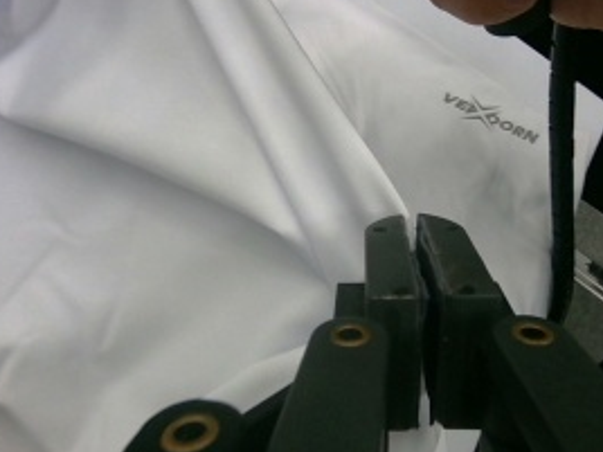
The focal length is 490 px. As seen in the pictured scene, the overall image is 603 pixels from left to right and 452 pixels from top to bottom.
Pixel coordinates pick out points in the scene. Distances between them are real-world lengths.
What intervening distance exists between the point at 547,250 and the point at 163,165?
207 millimetres

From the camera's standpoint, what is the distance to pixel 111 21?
24.7 cm

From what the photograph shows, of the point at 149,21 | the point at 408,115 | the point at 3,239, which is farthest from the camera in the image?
the point at 408,115

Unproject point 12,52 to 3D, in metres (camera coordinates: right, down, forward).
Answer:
(-0.126, -0.076, 0.232)

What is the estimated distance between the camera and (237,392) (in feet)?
0.630

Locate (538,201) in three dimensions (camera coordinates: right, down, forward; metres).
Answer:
(0.144, -0.015, 0.278)

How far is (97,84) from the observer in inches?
9.13

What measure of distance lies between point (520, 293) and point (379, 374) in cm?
20.8

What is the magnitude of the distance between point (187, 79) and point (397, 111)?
0.118 meters

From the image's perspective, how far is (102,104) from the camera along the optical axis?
227 millimetres

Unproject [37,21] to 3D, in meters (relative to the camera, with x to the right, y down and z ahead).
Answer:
(-0.120, -0.094, 0.240)

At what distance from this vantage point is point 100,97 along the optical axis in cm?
22.9

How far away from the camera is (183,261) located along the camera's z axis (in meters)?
0.212

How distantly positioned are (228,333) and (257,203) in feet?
0.184

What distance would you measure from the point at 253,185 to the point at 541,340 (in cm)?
16.5

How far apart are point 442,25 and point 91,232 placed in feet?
0.881

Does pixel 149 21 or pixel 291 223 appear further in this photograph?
pixel 149 21

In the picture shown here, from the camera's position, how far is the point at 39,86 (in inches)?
8.87

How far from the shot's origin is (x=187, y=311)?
20.5 cm

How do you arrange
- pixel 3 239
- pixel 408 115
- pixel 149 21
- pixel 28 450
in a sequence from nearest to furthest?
pixel 28 450, pixel 3 239, pixel 149 21, pixel 408 115

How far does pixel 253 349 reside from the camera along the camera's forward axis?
20.1 cm

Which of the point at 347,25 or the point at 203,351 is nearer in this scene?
the point at 203,351
